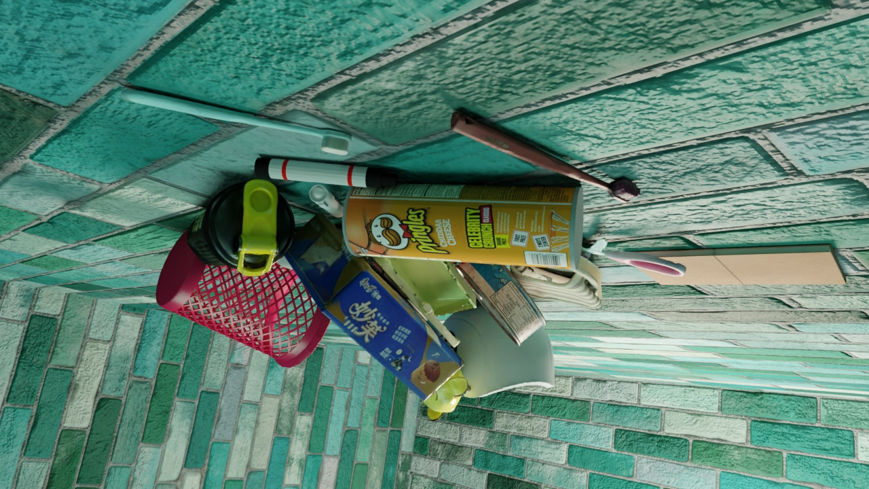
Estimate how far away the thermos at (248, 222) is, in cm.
73.1
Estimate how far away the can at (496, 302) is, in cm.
79.2
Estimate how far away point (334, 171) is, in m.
0.577
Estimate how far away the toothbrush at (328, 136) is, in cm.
50.0
